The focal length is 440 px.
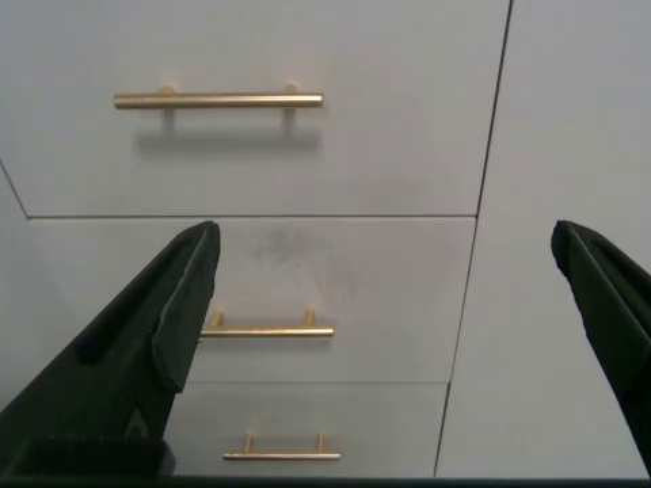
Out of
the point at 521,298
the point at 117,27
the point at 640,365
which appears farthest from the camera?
the point at 521,298

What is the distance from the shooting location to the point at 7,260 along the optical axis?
1.511ft

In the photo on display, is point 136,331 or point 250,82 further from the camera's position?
point 250,82

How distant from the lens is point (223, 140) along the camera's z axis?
0.377 m

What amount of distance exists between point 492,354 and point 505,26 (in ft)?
1.208

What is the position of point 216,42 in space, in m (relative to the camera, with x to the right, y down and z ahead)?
(-0.081, -0.150, 0.332)

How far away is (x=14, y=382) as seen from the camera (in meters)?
0.587

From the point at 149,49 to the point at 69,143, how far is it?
11.1 centimetres

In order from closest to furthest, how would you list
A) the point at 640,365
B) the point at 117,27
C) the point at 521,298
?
the point at 640,365, the point at 117,27, the point at 521,298

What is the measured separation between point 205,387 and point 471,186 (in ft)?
1.355

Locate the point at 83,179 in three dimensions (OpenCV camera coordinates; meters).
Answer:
(-0.212, -0.057, 0.400)

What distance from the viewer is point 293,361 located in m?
0.538

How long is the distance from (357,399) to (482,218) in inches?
11.71

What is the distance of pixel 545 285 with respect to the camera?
45.9cm

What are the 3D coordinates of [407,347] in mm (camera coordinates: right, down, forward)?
(97, 122, 514)

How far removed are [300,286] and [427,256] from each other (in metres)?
0.136

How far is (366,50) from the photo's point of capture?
332 millimetres

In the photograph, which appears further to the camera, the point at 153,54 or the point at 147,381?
the point at 153,54

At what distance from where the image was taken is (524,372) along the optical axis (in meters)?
0.541

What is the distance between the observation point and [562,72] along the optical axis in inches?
13.25

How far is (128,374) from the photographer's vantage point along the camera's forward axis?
0.077 m

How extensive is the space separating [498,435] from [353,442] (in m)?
0.214
